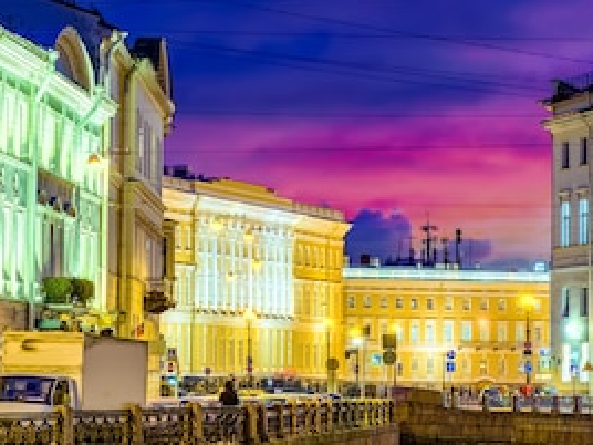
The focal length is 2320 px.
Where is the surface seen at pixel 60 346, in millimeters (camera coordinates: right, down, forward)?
(-5289, 2781, 52170)

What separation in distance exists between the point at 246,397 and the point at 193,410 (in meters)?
37.5

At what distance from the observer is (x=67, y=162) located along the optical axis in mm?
73941

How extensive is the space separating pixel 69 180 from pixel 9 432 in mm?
38551

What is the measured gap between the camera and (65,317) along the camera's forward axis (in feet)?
225

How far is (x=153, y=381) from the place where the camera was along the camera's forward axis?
71.6 meters

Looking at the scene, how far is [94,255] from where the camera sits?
261 ft

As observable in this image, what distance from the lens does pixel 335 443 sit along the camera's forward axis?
181 feet

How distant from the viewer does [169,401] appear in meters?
59.5

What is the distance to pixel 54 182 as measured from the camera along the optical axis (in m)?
70.5

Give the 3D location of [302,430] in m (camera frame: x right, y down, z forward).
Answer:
(0.12, 4.60, 51.69)

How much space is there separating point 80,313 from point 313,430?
62.1ft

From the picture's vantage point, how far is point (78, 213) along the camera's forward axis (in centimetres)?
7513

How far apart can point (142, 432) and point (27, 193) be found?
27.4m

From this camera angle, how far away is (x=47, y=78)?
6735cm

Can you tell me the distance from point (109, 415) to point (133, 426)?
1.59 ft

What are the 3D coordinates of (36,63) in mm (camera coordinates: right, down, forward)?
(-7367, -4511, 65588)
